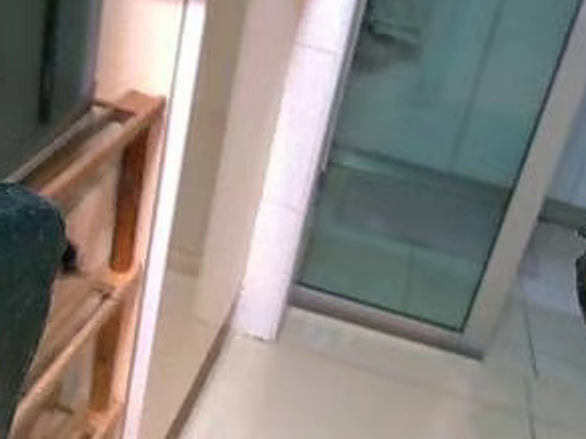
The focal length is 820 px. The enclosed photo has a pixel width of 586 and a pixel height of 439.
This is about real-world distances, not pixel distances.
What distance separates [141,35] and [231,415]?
72.3 cm

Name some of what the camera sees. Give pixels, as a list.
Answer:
- glass sliding door (506, 23)

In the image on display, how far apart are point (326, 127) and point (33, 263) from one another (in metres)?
1.187

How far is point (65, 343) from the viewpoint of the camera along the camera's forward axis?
748 mm

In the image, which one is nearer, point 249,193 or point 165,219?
point 165,219

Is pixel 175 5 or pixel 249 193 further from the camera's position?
pixel 249 193

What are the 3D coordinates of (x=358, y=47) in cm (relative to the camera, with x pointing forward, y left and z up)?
(135.8, -11.0, 29.1)

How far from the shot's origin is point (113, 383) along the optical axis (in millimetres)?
883

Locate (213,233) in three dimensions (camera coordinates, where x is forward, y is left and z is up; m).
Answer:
(1.024, 0.100, -0.017)

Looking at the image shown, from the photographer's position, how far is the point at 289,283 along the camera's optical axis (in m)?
1.407

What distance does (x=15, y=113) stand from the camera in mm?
520

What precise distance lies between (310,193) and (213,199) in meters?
0.365

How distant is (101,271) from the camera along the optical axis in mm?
802

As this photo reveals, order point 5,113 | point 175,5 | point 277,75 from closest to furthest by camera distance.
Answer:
point 5,113
point 175,5
point 277,75

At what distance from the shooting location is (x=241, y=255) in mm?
1282

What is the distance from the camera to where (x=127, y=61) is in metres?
0.731

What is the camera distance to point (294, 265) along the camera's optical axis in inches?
54.19

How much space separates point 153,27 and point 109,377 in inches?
14.91
